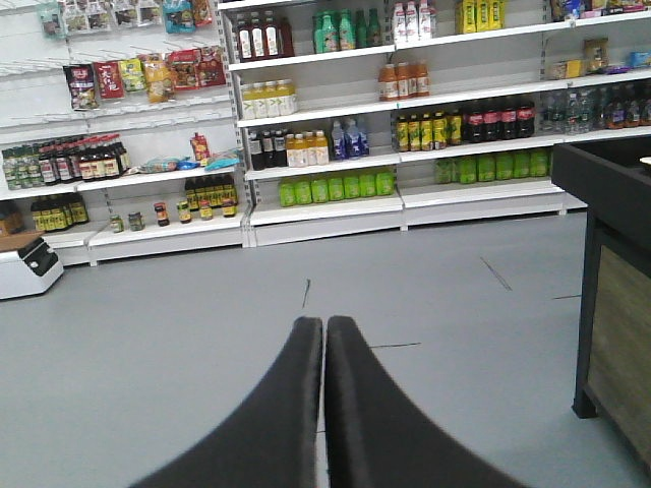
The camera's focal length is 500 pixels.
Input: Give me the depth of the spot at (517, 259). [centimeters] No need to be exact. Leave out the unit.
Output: 235
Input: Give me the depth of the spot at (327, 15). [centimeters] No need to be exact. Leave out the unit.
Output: 262
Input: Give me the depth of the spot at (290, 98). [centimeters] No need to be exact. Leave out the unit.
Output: 277
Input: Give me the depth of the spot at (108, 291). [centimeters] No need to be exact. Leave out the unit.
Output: 258
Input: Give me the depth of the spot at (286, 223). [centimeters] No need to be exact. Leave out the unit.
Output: 289
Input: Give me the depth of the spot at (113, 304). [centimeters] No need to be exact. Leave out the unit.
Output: 243
